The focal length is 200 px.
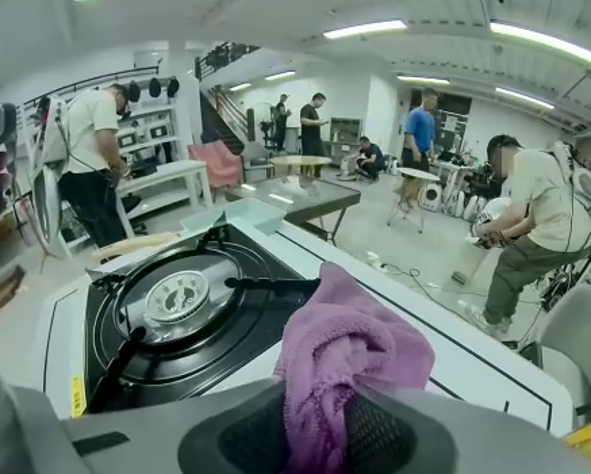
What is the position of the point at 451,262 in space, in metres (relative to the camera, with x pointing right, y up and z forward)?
(1.582, -0.203, 1.725)

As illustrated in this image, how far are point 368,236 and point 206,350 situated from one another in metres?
2.206

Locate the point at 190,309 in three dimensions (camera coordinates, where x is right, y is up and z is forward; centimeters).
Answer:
(-9.8, -6.2, 17.0)

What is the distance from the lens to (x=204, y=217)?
50.3 centimetres

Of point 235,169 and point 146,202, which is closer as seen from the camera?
point 146,202

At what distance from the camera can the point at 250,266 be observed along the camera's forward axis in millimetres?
222

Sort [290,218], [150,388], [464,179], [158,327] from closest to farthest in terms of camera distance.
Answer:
[150,388] < [158,327] < [290,218] < [464,179]

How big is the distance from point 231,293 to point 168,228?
9.183ft

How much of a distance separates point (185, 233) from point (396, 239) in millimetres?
2186

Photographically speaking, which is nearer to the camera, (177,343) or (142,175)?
(177,343)

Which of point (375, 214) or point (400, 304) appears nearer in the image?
point (400, 304)

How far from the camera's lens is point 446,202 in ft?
9.517

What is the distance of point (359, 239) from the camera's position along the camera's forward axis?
209.8 centimetres

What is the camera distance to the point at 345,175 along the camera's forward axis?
4.715m

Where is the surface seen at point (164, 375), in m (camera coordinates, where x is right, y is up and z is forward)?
(-0.100, -0.096, 0.117)

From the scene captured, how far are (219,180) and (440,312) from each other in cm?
353.2

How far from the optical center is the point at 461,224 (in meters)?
2.597

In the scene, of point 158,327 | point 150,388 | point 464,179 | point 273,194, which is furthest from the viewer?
point 464,179

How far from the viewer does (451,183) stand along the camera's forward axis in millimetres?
2760

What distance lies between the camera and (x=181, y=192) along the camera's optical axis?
10.379ft

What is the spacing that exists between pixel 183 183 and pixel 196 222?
11.966 feet

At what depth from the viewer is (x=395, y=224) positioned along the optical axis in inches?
97.02

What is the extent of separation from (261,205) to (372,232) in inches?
77.31
